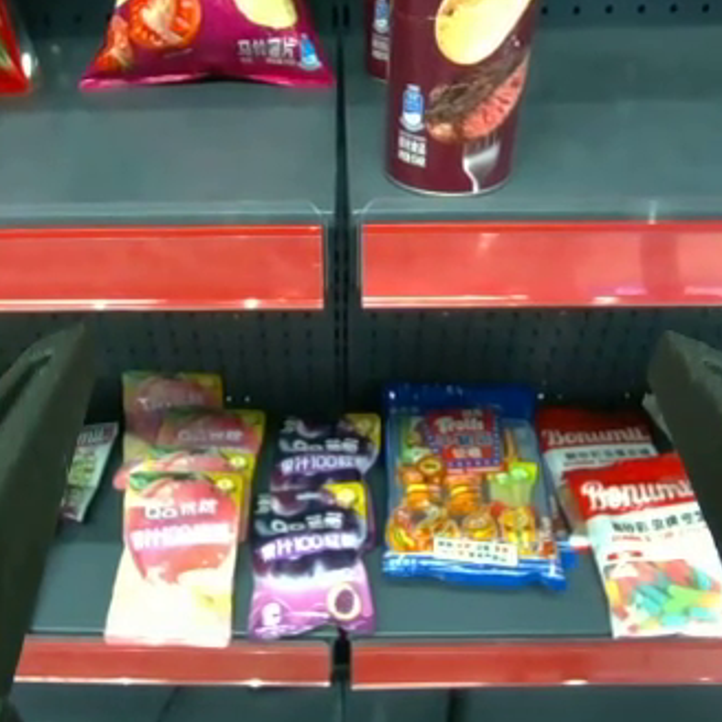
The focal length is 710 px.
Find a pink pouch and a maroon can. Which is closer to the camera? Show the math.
Pink pouch: pixel (199, 29), depth ≈ 44.7 cm
Maroon can: pixel (463, 18), depth ≈ 29.8 cm
Depths: 29.8 < 44.7
Closer: maroon can
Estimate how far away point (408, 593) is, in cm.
63.9
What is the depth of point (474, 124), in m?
0.327
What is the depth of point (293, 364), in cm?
78.7
